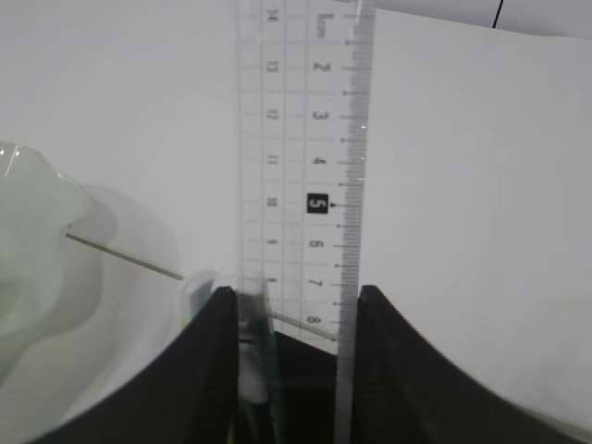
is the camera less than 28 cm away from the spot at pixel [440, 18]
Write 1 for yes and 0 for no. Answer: 0
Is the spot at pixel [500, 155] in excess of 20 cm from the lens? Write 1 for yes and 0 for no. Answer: 1
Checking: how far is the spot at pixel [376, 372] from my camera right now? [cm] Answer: 9.2 cm
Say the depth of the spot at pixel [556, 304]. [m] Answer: 0.281 m
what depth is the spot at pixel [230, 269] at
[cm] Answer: 29.5 cm
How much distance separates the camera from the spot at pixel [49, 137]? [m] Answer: 0.404 m
